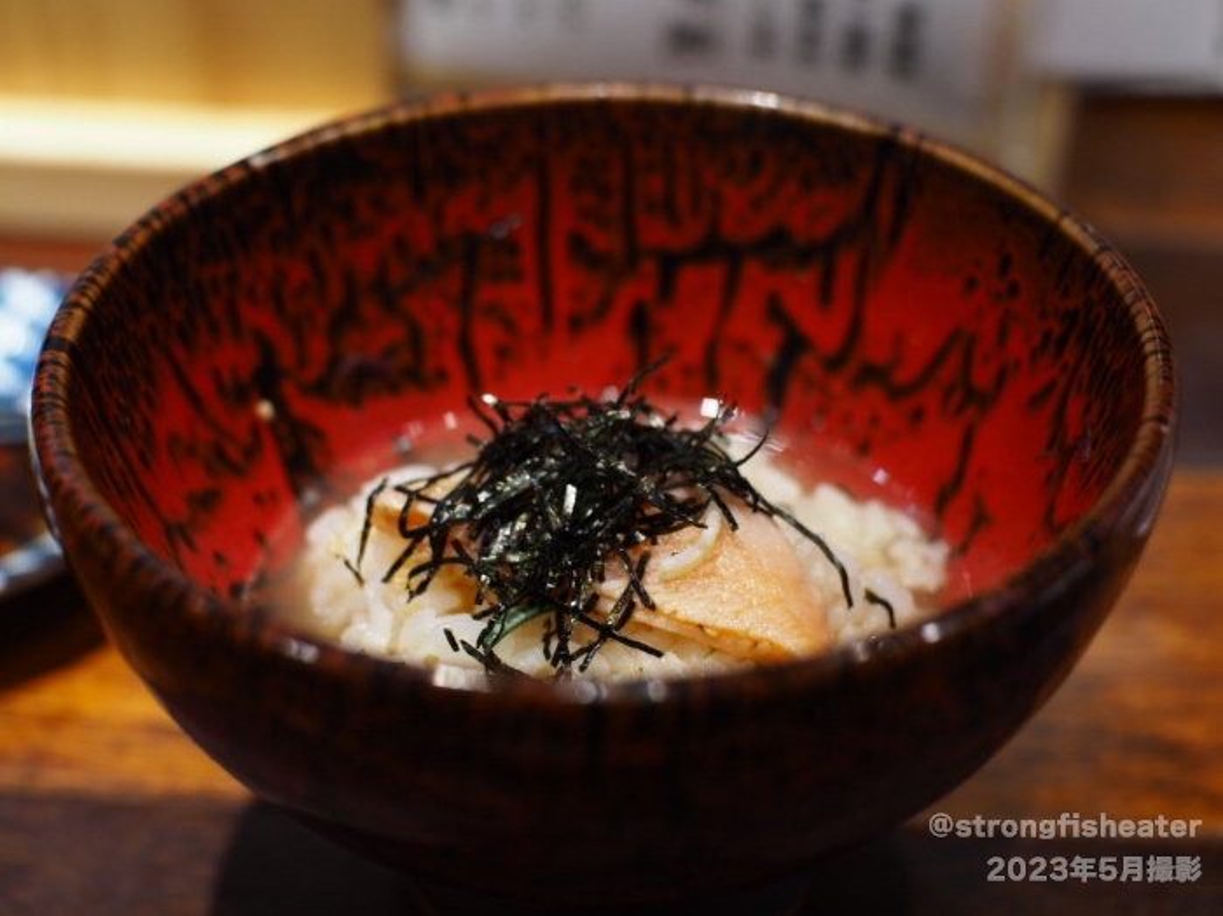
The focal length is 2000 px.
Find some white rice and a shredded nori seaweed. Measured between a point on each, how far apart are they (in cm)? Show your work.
White rice: pixel (444, 607), depth ≈ 22.6 cm
Shredded nori seaweed: pixel (570, 514), depth ≈ 22.8 cm
Difference across the image ≈ 1.8 cm
Depth difference = 22.8 - 22.6 = 0.2 cm
Distance = sqrt(difference across the image^2 + depth difference^2) = sqrt(1.8^2 + 0.2^2) = 1.8 cm
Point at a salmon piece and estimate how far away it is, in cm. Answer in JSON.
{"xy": [699, 581], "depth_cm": 21.8}
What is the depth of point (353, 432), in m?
0.27
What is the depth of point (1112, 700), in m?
0.26
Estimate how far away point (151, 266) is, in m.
0.23
